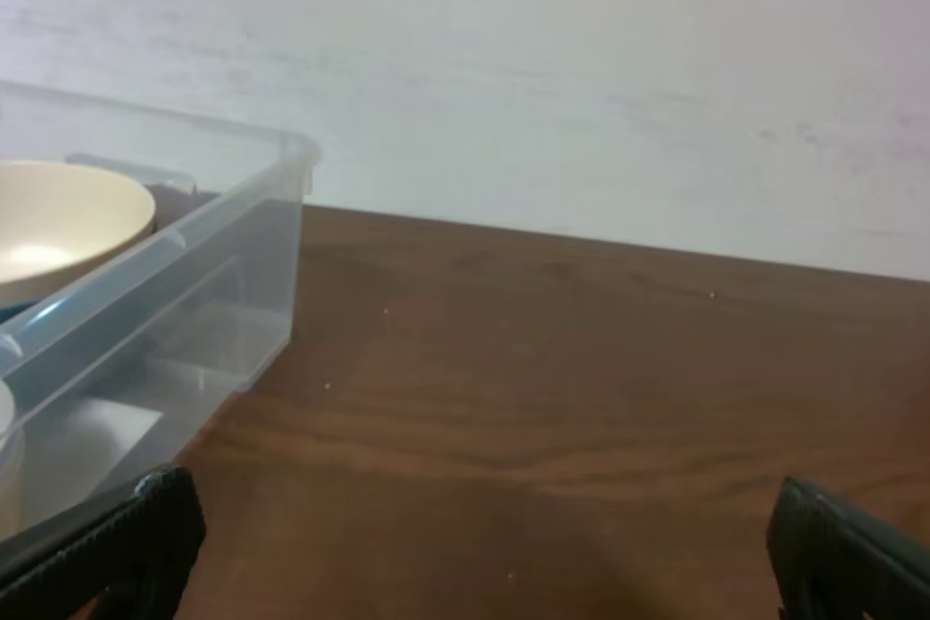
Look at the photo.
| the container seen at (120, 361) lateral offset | left: 14.5 cm |
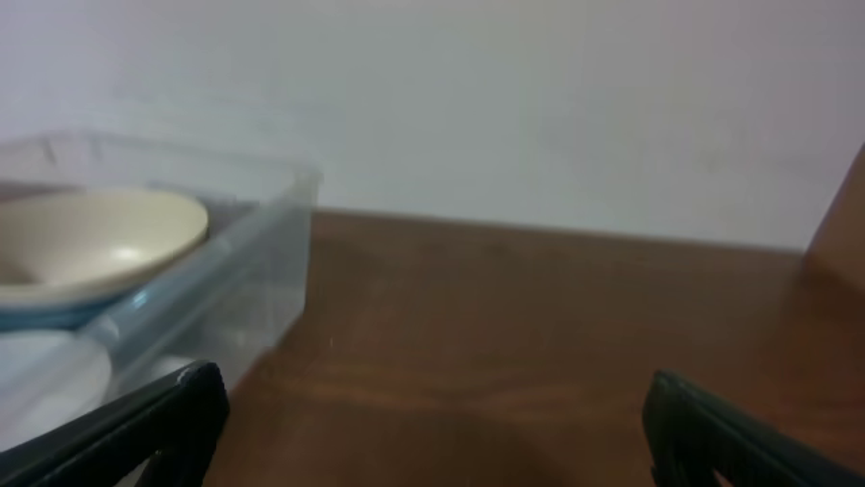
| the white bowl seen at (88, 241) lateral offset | left: 30.8 cm |
